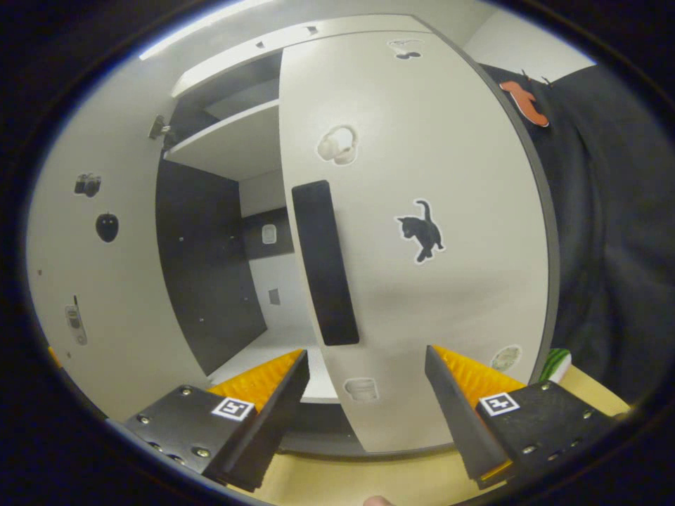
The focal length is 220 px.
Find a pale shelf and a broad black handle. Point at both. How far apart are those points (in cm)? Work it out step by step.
Pale shelf: at (229, 145), depth ≈ 29.1 cm
Broad black handle: at (324, 263), depth ≈ 16.8 cm
Difference in the image plane ≈ 30.5 cm
Depth difference = 29.1 − 16.8 = 12.3 cm
Straight-line distance = √(difference in the image plane² + depth difference²) = √(30.5² + 12.3²) = 32.9 cm
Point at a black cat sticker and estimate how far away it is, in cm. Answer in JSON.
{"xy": [423, 237], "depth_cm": 19.3}
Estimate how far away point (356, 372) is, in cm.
21.7
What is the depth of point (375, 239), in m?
0.20
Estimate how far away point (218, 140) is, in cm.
26.3
